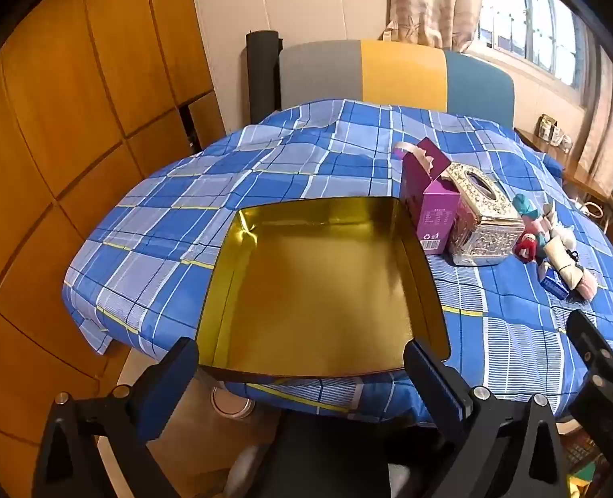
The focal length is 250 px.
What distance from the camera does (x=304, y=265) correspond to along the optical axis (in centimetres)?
36.8

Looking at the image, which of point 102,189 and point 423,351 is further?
point 102,189

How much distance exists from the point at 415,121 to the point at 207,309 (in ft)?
2.900

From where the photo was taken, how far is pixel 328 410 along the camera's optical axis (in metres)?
0.242

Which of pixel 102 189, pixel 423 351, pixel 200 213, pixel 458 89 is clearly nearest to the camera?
pixel 423 351

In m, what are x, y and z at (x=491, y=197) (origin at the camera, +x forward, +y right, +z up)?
(0.296, 0.284, 0.085)

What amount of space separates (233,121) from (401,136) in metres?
1.144

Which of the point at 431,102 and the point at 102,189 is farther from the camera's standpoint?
the point at 431,102

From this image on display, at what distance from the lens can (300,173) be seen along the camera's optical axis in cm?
57.0

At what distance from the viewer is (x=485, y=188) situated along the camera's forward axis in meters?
0.315

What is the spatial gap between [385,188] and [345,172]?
0.110 meters

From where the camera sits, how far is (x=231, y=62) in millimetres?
1086

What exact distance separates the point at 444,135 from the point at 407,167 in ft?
1.995

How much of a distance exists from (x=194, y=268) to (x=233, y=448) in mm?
618

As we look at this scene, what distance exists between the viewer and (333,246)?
390mm

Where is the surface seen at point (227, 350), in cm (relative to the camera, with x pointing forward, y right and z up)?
(28.8, -10.2, -13.0)

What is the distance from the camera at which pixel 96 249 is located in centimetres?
49.3

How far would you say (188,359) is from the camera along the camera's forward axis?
9.1cm

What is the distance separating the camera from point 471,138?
0.672 metres

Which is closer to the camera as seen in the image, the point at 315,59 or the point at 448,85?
the point at 448,85

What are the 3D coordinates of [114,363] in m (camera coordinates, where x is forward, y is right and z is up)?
(0.671, -0.758, -0.437)

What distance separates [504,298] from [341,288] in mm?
265

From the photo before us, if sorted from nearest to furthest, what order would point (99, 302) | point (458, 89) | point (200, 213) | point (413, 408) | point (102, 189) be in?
point (413, 408), point (99, 302), point (200, 213), point (102, 189), point (458, 89)
